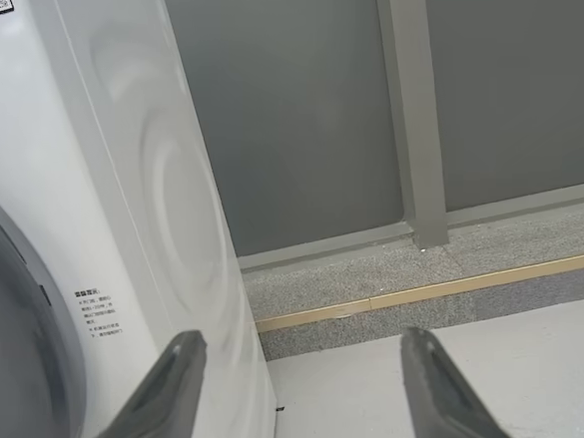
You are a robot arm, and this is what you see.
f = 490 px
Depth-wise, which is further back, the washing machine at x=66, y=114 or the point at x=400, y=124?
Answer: The point at x=400, y=124 lies farther out.
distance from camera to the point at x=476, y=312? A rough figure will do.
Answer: I'd say 114cm.
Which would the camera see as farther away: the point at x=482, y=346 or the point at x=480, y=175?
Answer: The point at x=480, y=175 sits farther back.
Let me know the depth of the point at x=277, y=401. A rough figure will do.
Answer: Roughly 101cm from the viewpoint.
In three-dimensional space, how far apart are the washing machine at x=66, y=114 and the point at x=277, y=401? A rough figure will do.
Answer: Estimated: 78cm.
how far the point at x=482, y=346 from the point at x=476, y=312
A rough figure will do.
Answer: Roughly 11cm in a straight line.
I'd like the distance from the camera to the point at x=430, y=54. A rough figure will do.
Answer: Somewhere near 119cm.
